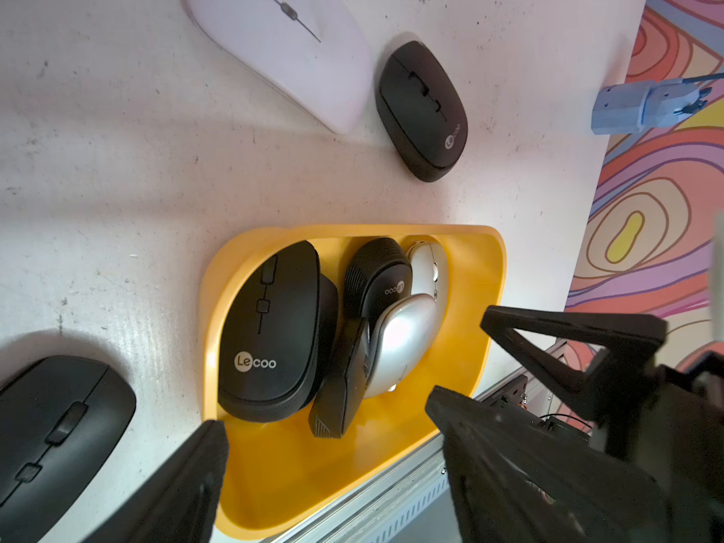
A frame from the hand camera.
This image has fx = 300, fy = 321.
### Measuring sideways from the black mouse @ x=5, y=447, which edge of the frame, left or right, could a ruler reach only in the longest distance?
right

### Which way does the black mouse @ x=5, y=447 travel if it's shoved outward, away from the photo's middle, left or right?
left

